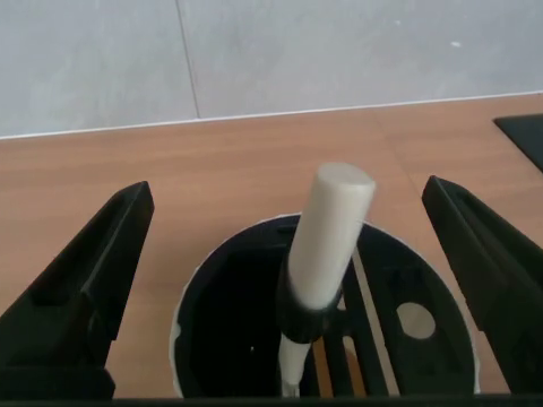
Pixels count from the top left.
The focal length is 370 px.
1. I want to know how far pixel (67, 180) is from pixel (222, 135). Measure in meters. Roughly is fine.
0.24 meters
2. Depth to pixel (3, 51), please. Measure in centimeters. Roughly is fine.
52 centimeters
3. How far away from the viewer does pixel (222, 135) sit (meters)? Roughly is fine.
0.61 meters
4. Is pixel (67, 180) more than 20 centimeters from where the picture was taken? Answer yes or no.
Yes
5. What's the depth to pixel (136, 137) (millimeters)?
600 millimeters
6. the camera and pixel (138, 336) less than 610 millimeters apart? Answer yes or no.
Yes
